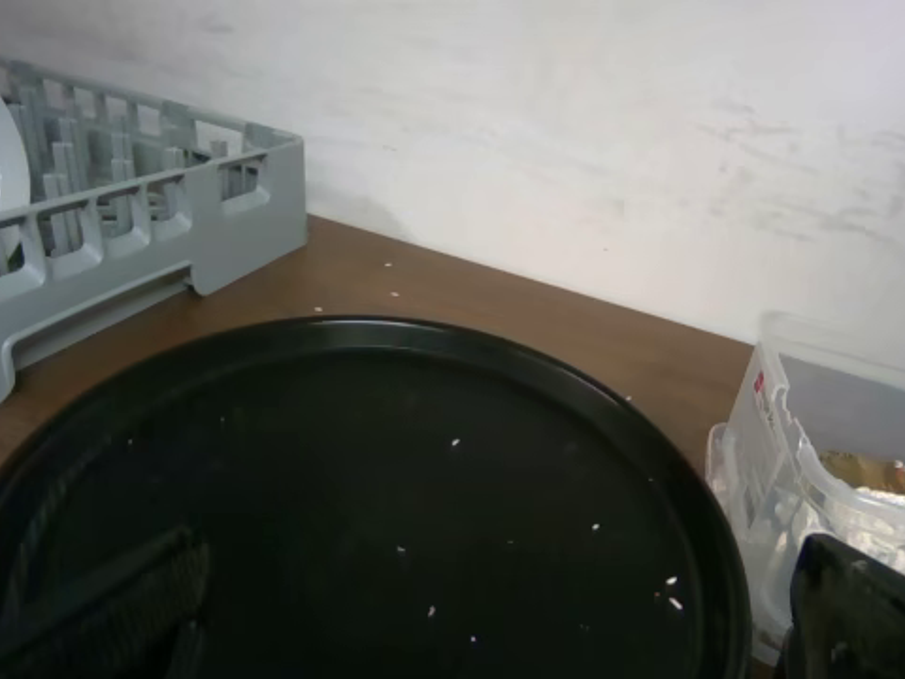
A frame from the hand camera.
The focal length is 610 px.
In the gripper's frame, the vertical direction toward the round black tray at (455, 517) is down.
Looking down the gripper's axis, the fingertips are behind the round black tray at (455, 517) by 18.9 centimeters.
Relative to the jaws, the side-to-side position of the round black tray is 2.4 centimeters to the left.
